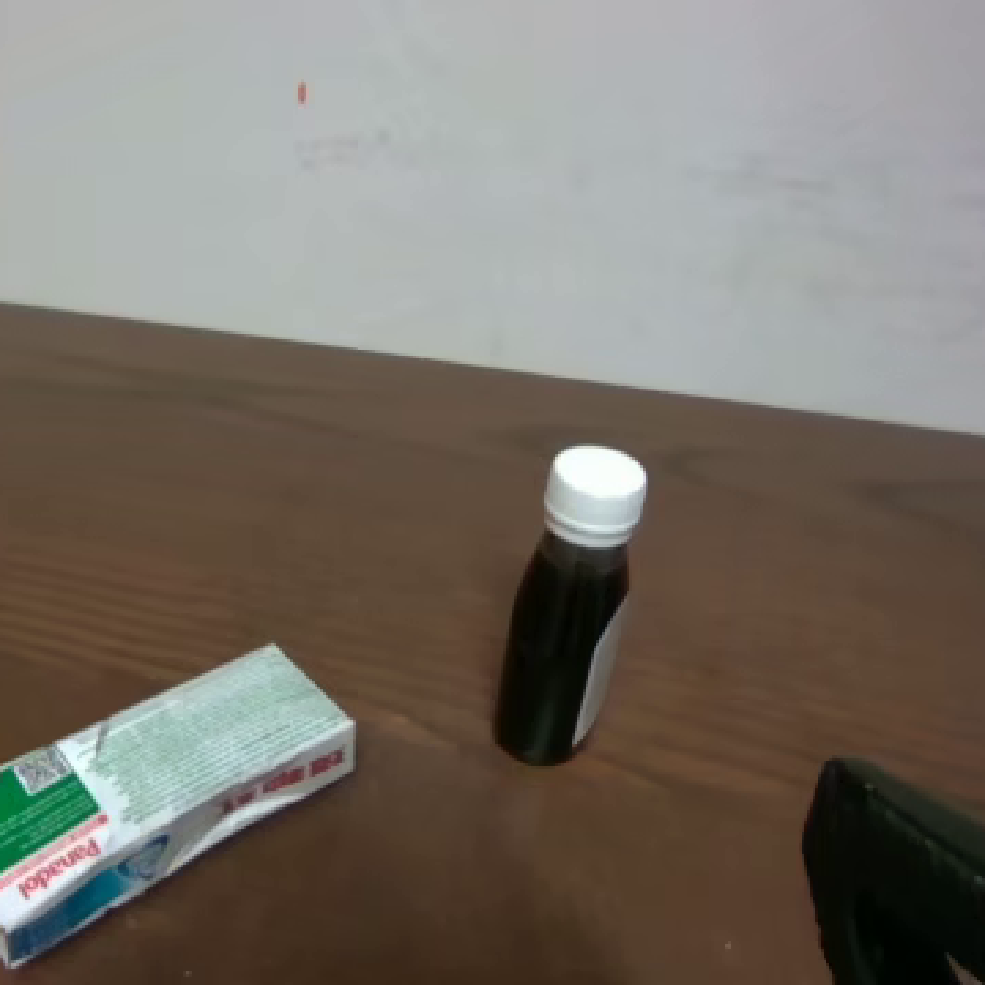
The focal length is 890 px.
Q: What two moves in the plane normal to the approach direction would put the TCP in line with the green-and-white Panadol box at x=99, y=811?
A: 0.076 m left and 0.122 m down
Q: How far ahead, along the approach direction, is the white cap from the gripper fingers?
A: 0.175 m
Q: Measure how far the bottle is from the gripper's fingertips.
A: 0.201 m
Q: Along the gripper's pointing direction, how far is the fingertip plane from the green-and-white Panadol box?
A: 0.118 m
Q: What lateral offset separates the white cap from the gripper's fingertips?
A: 0.071 m right
